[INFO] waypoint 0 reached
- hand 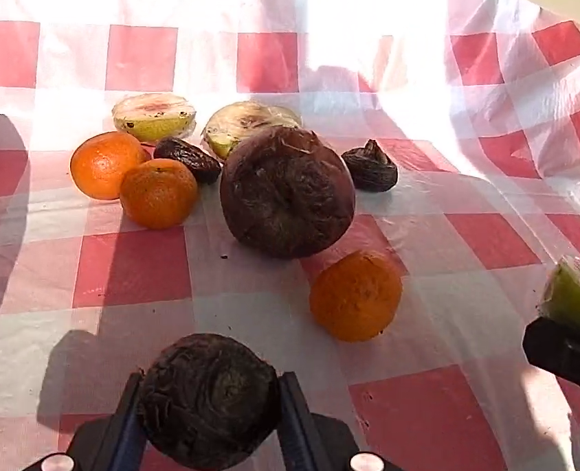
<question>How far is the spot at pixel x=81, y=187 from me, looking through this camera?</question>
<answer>0.223 m</answer>
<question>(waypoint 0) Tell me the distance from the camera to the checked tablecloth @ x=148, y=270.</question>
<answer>0.198 m</answer>
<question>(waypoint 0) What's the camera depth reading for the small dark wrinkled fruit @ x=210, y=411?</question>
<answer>0.096 m</answer>
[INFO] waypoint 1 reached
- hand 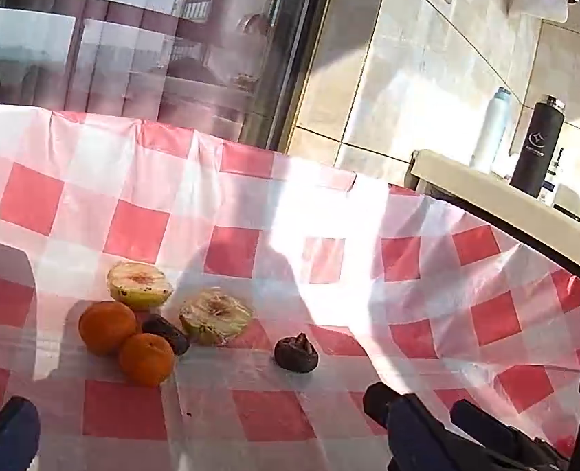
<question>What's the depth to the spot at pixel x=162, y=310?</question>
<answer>0.386 m</answer>
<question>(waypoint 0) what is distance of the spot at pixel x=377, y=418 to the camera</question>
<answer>0.151 m</answer>
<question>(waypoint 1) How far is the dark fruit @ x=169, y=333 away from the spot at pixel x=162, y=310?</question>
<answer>0.080 m</answer>
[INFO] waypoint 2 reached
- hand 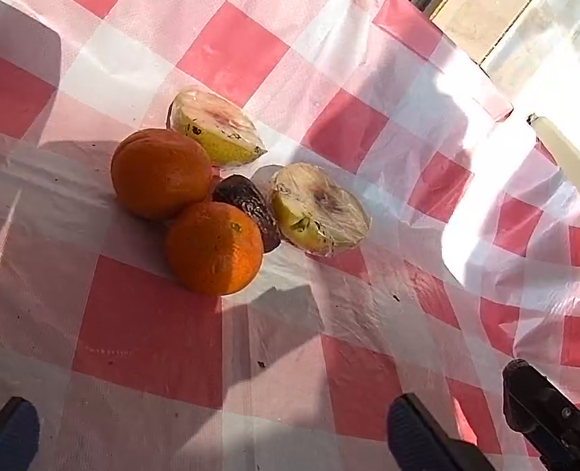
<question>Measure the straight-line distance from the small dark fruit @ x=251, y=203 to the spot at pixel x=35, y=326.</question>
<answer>0.109 m</answer>
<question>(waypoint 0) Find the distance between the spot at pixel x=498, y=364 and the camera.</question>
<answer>0.179 m</answer>
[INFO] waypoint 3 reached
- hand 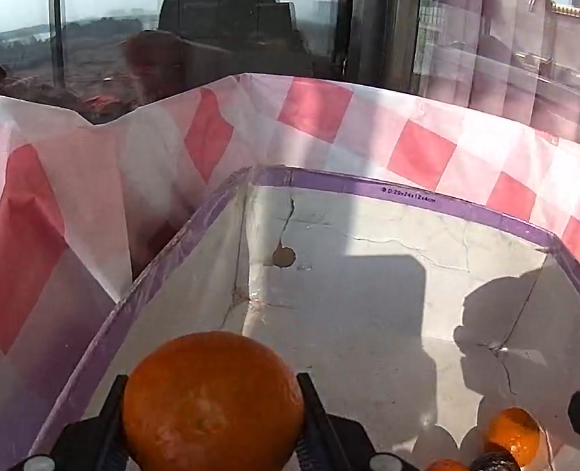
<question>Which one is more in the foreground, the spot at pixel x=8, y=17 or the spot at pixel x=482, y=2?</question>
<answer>The spot at pixel x=8, y=17</answer>
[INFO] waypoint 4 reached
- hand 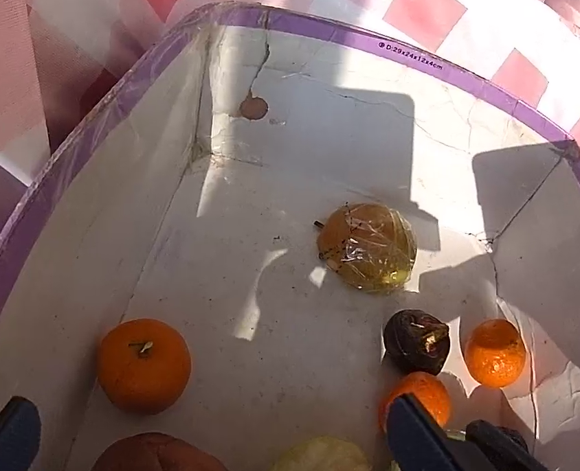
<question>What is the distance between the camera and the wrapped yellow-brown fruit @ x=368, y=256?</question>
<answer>0.243 m</answer>
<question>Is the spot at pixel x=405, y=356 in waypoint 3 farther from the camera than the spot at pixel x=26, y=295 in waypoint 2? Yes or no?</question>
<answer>Yes</answer>
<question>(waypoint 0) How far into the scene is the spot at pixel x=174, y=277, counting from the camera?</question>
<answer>0.196 m</answer>
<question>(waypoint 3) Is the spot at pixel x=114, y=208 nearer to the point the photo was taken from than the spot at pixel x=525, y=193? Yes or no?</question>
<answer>Yes</answer>
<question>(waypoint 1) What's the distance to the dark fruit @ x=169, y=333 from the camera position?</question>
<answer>0.312 m</answer>
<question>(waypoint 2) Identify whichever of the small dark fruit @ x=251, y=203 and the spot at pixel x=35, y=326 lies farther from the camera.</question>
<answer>The small dark fruit @ x=251, y=203</answer>
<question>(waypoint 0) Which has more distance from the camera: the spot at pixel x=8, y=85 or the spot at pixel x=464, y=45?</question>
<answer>The spot at pixel x=464, y=45</answer>
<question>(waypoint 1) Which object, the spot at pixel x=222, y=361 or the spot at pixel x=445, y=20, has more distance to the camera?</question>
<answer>The spot at pixel x=445, y=20</answer>
